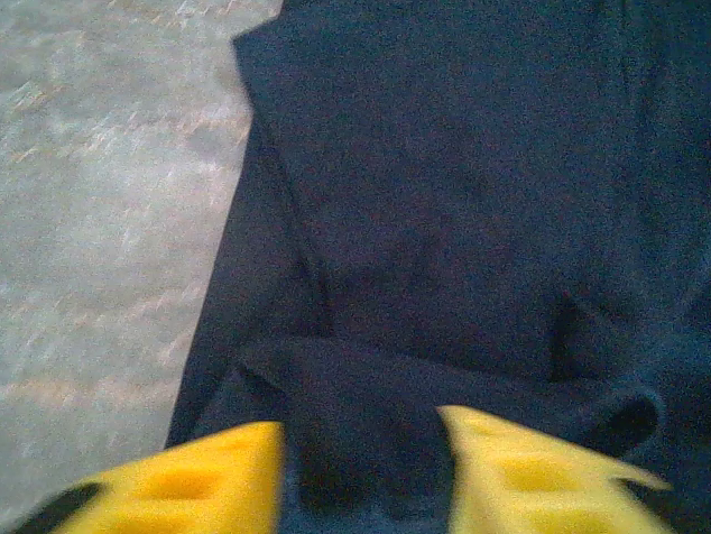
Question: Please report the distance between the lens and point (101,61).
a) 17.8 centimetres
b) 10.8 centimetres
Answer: a

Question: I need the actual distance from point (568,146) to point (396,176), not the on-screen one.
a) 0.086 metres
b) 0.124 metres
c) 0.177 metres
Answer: a

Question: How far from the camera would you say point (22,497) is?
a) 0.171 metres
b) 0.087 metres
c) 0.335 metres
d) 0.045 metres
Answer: a

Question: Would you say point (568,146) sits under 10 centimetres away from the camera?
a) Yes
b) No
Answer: b

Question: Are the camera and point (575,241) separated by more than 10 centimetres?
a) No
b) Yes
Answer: b

